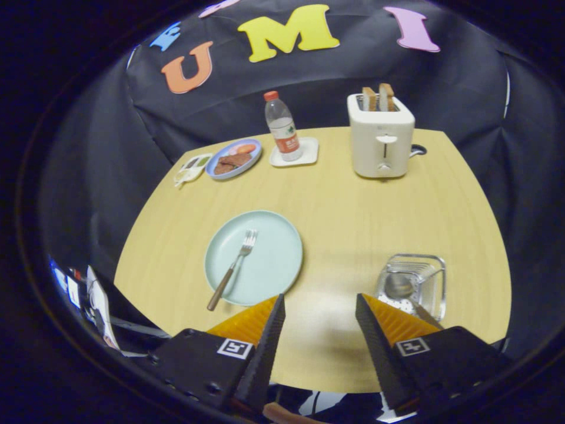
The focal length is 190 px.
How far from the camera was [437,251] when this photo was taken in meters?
0.24

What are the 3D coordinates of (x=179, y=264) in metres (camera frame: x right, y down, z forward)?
(-0.273, 0.146, 0.418)

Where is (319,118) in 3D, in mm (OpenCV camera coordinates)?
(125, -422, 651)

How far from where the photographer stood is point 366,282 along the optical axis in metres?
0.26

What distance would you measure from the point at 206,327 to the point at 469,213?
24.20 inches

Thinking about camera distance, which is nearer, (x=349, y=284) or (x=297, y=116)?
(x=349, y=284)

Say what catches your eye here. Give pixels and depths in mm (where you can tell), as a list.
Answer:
- pale green plate [269, 259]: 350 mm
- wire cutlery holder [416, 277]
- plastic bottle [282, 126]: 427 mm

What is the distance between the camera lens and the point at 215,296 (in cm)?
28.3

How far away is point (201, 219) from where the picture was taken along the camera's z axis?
19.37 inches

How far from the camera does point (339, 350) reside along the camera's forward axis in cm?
20.2

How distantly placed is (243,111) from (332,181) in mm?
584

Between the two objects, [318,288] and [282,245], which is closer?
[318,288]

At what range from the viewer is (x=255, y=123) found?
74.6cm

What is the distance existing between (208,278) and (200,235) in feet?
0.52

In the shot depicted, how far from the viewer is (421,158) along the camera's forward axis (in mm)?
385

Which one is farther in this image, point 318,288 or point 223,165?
point 223,165

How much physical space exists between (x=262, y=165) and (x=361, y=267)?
0.43 metres

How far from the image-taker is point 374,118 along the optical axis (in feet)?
0.89
